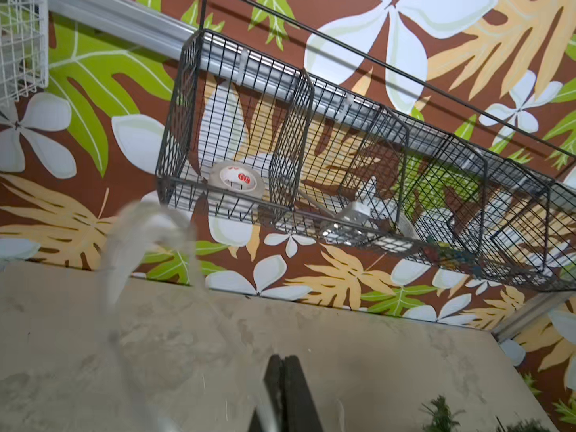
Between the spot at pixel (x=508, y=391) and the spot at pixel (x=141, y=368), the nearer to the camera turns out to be the spot at pixel (x=141, y=368).
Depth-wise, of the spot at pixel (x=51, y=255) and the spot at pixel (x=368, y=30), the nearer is the spot at pixel (x=368, y=30).
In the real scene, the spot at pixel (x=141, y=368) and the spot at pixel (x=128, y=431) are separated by 7 centimeters, point to point.
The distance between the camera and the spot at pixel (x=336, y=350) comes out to 53 centimeters.
